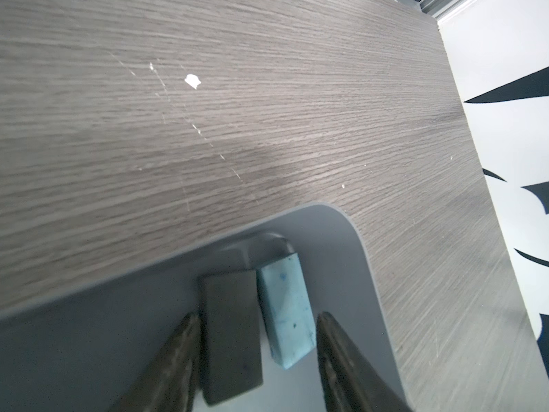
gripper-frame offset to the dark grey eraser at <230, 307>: left by 0.9 centimeters; up by 1.1 centimeters; forward by 0.0 centimeters
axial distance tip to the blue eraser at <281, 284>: 1.5 centimeters
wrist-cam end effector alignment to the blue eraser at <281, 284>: right by 1.2 centimeters; up by 0.7 centimeters
